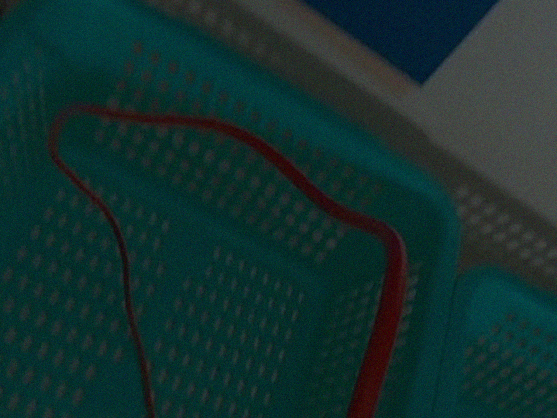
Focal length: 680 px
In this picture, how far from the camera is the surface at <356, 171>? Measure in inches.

15.7in, roughly.

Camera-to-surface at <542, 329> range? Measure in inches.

Its depth is about 15.8in.

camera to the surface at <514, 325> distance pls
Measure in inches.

About 15.8in.

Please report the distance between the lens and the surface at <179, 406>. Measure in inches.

14.8in from the camera.

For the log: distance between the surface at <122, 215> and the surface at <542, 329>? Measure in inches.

Best guess: 10.5in.

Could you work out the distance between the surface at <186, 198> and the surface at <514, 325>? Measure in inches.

roughly 8.7in

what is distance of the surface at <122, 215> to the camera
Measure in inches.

Looks like 16.6in.

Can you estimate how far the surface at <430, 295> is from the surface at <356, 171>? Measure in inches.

Close to 3.4in.

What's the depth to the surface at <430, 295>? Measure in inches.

Depth: 14.2in.

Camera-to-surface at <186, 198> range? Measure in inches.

That's 17.2in.

